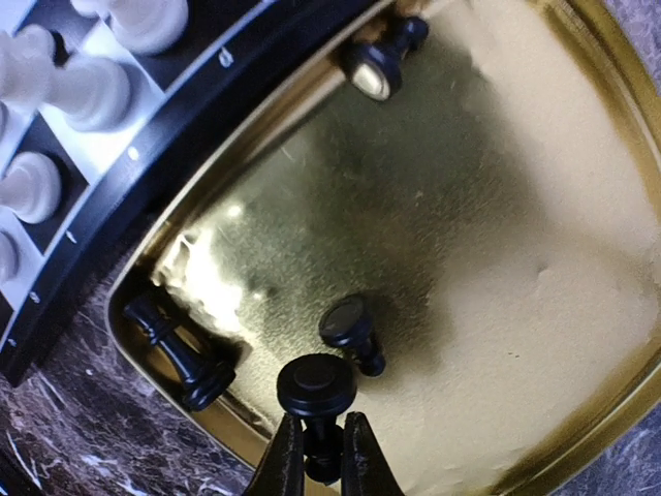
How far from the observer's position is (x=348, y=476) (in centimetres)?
6.2

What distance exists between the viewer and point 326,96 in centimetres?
8.4

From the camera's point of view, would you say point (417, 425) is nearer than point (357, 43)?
No

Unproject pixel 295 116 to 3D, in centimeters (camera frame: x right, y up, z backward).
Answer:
(-0.6, 3.4, -8.6)

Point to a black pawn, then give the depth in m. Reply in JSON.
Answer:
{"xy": [318, 391], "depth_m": 0.077}

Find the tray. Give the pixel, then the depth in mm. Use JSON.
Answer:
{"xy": [516, 207], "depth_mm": 89}

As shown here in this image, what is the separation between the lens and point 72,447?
0.13 meters

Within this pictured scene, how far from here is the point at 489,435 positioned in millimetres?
109

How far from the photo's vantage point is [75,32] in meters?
0.07

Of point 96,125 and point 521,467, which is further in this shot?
point 521,467

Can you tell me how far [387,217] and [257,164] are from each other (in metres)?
0.04

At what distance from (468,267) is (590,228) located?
4.4cm

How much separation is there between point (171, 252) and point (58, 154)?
44 millimetres

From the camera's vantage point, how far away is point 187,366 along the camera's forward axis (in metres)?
0.10

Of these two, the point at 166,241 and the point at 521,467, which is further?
the point at 521,467

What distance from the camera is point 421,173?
0.09 metres

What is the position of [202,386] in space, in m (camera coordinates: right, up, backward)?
(-0.034, -0.039, -0.092)

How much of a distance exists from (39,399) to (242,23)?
7.17 inches

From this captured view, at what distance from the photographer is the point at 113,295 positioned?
0.09 metres
